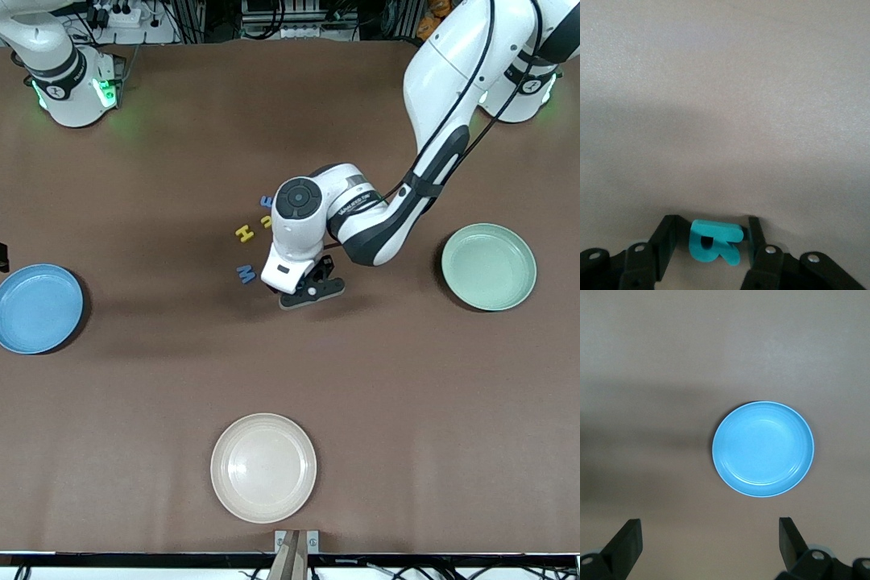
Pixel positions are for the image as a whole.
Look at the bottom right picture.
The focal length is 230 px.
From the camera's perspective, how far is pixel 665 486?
509 millimetres

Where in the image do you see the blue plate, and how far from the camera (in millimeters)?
(763,449), 473 millimeters

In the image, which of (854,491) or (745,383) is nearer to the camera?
(745,383)

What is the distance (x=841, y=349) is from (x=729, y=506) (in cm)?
38.7

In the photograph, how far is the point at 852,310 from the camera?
0.41m

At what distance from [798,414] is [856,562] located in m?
0.35

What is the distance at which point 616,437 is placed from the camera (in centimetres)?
48.6

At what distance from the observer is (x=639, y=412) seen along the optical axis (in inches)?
18.53

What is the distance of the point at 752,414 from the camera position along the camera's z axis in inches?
17.81

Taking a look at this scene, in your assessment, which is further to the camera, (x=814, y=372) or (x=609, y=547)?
(x=814, y=372)

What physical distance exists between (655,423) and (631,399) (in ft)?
0.21

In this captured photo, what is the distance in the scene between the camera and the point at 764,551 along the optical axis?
54.1cm

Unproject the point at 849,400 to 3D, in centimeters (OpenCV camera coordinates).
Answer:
(24.0, -6.7, 44.6)

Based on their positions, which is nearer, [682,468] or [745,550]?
[682,468]

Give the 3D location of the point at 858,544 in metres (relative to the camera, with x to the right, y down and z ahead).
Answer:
(0.305, 0.250, 0.525)

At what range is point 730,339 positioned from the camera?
429 millimetres

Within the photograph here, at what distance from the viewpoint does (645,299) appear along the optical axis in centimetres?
41.8

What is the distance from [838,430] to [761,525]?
26.3 cm
